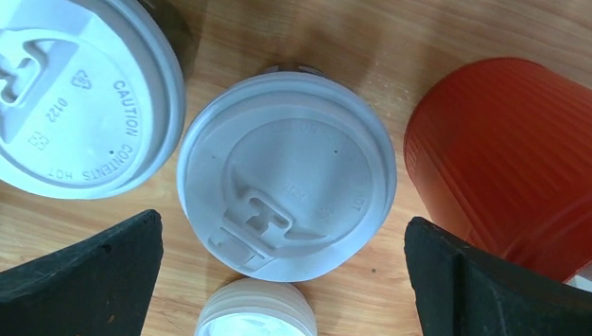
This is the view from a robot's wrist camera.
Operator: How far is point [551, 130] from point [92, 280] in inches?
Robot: about 6.5 inches
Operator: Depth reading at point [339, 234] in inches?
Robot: about 6.5 inches
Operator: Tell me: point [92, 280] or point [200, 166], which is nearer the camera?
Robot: point [92, 280]
